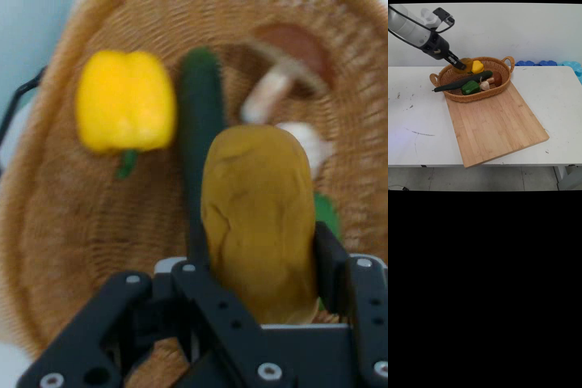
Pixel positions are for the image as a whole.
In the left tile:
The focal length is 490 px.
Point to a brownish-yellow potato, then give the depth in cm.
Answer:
[257, 218], 17.1 cm

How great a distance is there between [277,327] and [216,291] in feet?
0.06

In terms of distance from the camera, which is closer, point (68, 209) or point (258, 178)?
point (258, 178)

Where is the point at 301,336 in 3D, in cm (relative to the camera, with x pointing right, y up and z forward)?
(2.5, -3.3, 11.6)

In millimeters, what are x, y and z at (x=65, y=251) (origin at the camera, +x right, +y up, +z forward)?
(-98, -44, 373)

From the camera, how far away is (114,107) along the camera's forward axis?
0.34 metres

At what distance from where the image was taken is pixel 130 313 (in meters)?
0.13

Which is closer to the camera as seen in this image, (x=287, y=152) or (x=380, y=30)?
(x=287, y=152)

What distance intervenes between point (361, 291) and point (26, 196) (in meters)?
0.27

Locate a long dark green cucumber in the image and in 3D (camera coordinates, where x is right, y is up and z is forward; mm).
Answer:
(199, 97), at (4, 74, 373)

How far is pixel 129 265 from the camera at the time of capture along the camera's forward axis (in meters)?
0.38

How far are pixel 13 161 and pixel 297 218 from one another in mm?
226

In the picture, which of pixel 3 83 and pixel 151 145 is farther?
pixel 3 83

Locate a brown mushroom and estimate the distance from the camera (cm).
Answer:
(283,61), 36.3 cm

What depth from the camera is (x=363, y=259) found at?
145 millimetres

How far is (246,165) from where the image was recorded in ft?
0.58

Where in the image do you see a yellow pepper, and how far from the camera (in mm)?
(125,102), 342 mm

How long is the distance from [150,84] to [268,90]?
93 mm

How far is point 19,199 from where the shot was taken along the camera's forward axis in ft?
1.10

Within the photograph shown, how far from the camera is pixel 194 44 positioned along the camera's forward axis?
0.43 meters

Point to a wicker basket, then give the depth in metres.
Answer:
(55, 233), 0.369 metres

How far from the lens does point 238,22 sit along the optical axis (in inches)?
16.86
